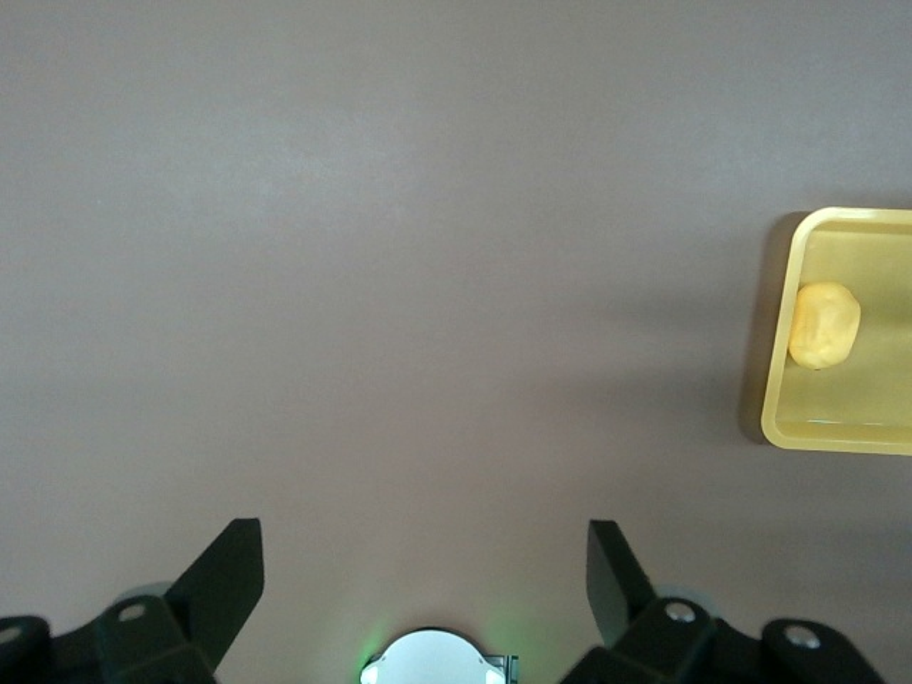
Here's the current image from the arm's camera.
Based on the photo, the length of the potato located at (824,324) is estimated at 9.0 cm.
